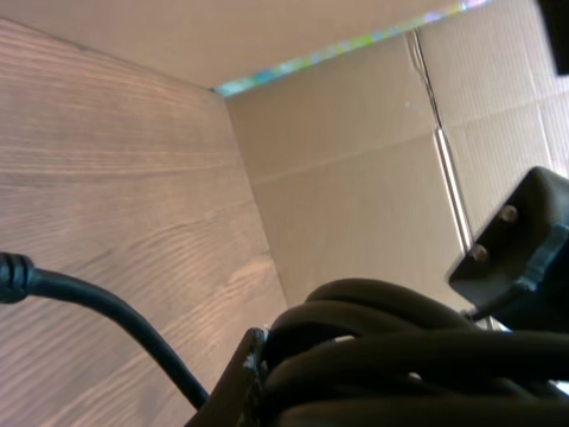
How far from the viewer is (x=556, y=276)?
163 mm

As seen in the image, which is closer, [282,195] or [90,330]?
[90,330]

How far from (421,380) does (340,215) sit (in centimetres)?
81.3

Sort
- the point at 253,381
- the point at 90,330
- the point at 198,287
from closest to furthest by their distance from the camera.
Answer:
1. the point at 253,381
2. the point at 90,330
3. the point at 198,287

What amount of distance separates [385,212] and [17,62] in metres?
0.69

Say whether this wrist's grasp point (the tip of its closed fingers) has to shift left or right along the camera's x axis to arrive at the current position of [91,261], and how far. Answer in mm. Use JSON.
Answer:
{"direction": "left", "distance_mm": 209}

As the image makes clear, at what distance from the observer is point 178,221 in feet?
1.96

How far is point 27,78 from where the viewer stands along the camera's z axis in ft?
1.32

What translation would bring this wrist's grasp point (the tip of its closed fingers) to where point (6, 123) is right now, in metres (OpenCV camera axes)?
(-0.264, -0.118, 0.274)

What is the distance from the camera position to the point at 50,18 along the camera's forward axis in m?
0.42

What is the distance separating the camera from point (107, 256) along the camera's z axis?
1.453 ft

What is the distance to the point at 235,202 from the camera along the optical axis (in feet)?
2.68

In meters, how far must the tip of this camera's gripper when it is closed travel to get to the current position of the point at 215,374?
0.54

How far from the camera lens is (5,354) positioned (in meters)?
0.31

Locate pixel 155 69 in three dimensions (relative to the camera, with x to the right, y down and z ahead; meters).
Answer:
(-0.212, -0.238, 0.643)

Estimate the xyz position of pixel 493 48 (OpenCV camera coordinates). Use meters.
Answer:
(0.420, -0.332, 0.752)

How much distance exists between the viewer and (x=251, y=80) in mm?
850

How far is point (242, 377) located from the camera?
68 millimetres

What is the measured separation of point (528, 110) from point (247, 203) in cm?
61.5

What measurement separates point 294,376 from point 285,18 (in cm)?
61.4

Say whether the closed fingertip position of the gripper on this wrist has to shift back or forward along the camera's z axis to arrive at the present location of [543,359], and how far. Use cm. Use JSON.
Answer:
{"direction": "back", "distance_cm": 2.9}

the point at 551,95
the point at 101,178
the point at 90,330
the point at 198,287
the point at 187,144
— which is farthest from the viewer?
the point at 551,95

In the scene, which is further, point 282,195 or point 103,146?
point 282,195

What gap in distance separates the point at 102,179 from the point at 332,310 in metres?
0.44

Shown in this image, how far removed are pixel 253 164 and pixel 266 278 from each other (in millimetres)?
268

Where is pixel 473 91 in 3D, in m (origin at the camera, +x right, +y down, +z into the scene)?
(0.389, -0.250, 0.773)

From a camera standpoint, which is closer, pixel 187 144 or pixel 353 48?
pixel 187 144
